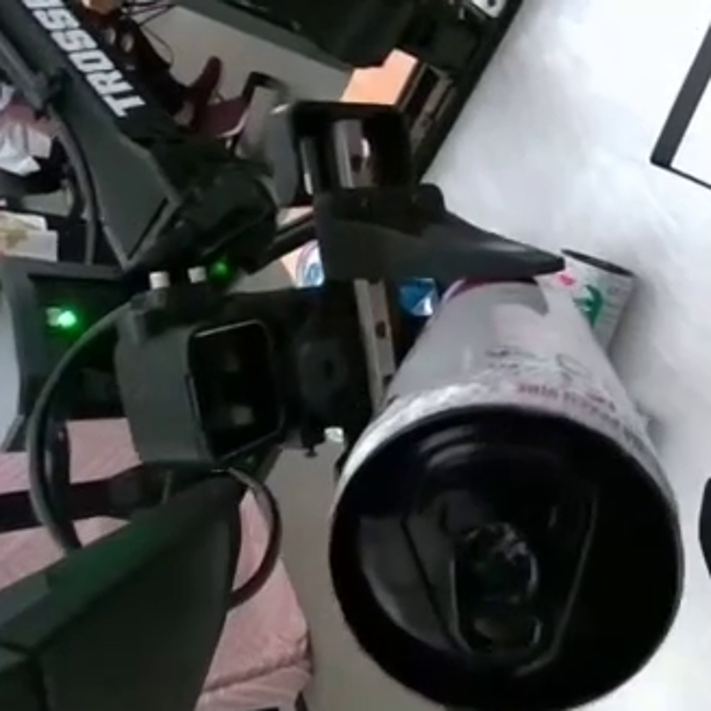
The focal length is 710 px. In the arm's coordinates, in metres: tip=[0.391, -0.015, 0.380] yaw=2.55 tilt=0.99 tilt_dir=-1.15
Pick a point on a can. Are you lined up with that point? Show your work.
Can: at (507, 546)
Spot straight below the gripper: (497, 511)
Gap right in the picture ≈ 0.000 m
Gap up in the picture ≈ -0.006 m
Picture right, in the arm's axes = (cos(yaw), sin(yaw)) = (cos(2.55), sin(2.55)) = (-0.830, 0.558)
Picture up, in the arm's axes = (-sin(yaw), cos(yaw)) = (-0.558, -0.830)
Move = gap right × picture right + gap up × picture up = 0.000 × (-0.830, 0.558) + (-0.006) × (-0.558, -0.830) = (0.003, 0.005) m
New position = tip + move = (0.391, -0.015) + (0.003, 0.005) = (0.394, -0.010) m
Length of the move = √(0.003² + 0.005²) = 0.006 m
Lined up (within 0.02 m)? 0.006 < 0.02, so yes
